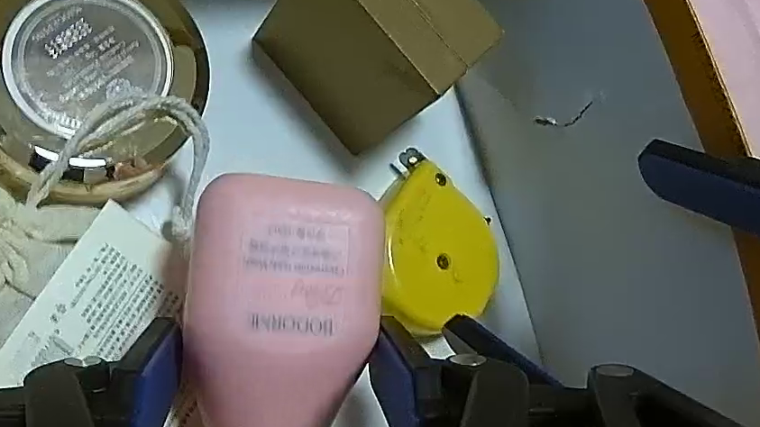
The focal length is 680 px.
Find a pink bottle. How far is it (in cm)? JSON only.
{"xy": [280, 285], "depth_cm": 13.5}
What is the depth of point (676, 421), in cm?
7.8
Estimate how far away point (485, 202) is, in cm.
26.1
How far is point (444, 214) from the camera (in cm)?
22.6
